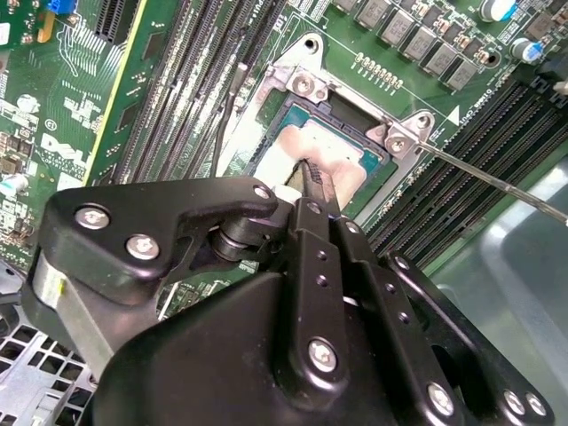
For this image, is the camera closer to the spot at pixel <305, 329> or not, when compared with the spot at pixel <57, 128>? Answer yes or no.
Yes.
Distance, the spot at pixel <248, 102> to the spot at pixel <305, 329>?
10.6 cm.
What's the distance from my viewpoint to the spot at pixel <264, 221>?
11.3 cm.
nearer the camera? the spot at pixel <267, 81> or the spot at pixel <256, 297>
The spot at pixel <256, 297>.
